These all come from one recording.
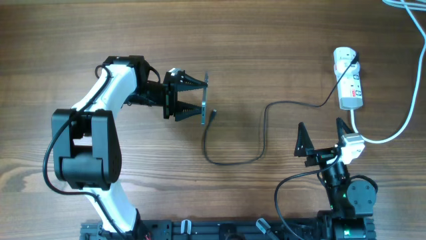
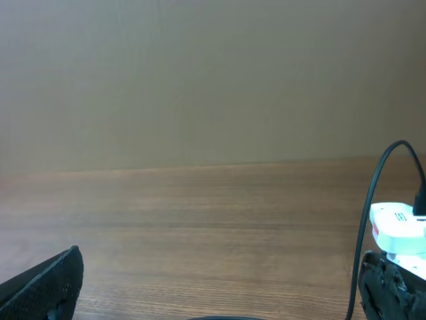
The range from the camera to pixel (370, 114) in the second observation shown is 54.7 cm.
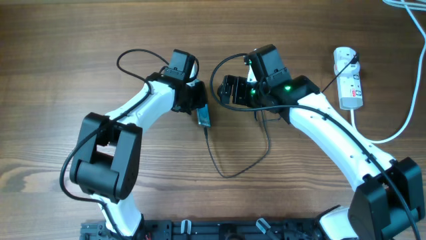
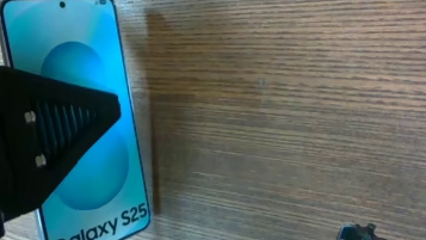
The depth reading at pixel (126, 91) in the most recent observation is 22.3 cm.
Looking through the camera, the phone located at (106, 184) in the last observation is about 21.9 cm away.
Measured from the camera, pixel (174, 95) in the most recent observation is 23.8 cm away.
